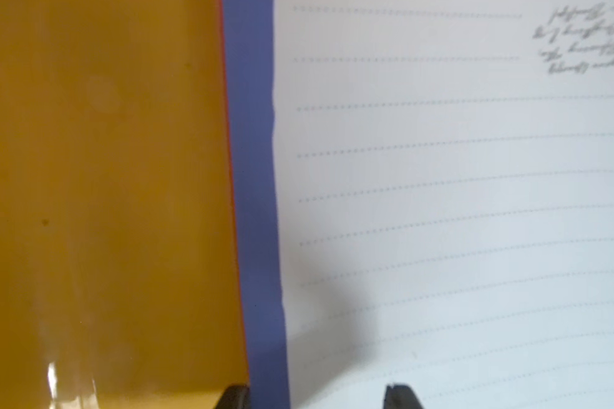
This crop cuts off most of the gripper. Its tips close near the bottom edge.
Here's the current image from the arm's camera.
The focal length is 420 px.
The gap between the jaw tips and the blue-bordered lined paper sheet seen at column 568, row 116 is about 83 millimeters.
